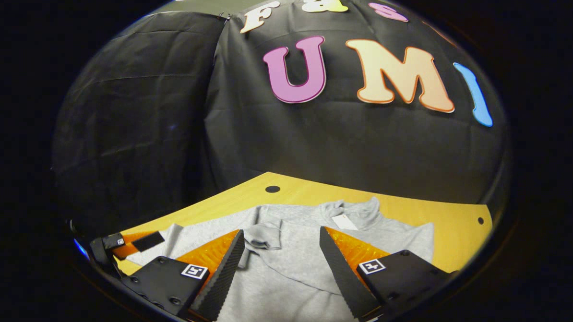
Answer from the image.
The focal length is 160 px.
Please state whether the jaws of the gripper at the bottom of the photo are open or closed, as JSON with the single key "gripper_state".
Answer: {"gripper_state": "open"}
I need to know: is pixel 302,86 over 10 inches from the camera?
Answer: yes
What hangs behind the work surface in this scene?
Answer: A black cloth backdrop decorated with large colourful letters hangs behind the work surface.
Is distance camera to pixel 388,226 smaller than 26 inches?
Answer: yes
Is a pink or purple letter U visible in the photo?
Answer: Yes, a pinkish-purple letter U is visible.
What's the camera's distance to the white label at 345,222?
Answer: approximately 13.1 inches
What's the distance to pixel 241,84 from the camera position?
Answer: approximately 24.7 inches
